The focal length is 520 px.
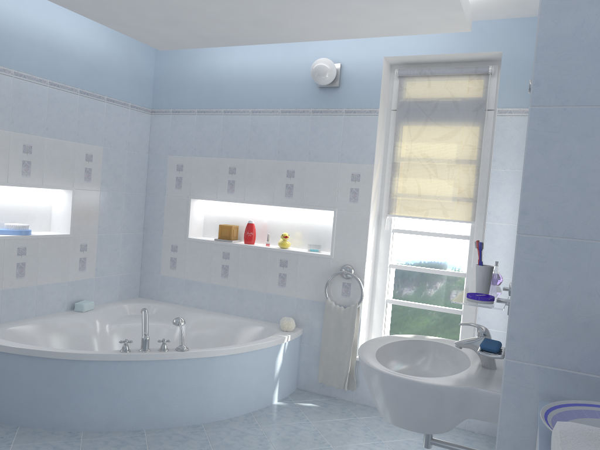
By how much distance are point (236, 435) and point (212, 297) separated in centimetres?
134

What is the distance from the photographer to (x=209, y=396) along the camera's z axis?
3125mm

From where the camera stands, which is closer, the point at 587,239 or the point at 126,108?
the point at 587,239

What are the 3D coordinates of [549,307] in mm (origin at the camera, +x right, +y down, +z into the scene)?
(641, 212, 1335)

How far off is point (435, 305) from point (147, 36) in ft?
8.81

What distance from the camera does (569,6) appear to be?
131 cm

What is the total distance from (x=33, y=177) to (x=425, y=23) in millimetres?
2632

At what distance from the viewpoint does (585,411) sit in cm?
116

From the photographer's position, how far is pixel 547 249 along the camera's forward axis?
134cm

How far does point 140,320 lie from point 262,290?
0.98 meters

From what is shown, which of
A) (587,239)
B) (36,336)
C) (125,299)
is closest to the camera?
(587,239)

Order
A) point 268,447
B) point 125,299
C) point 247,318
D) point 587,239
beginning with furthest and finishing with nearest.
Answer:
point 125,299 > point 247,318 > point 268,447 > point 587,239

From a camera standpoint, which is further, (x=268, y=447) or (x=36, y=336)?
(x=36, y=336)

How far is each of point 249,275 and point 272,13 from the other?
193 centimetres

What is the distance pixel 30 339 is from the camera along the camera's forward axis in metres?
3.38

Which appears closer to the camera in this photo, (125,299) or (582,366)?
(582,366)

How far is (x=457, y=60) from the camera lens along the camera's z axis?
11.4ft

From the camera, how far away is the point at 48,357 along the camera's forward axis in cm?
285

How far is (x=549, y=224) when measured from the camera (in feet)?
4.37

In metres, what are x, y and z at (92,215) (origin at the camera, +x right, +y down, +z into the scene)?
(-1.56, -0.07, 3.90)

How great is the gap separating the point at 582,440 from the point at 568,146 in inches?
32.0

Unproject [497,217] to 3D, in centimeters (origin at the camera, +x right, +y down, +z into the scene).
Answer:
(123, -5, 324)

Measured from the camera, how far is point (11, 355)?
289 centimetres
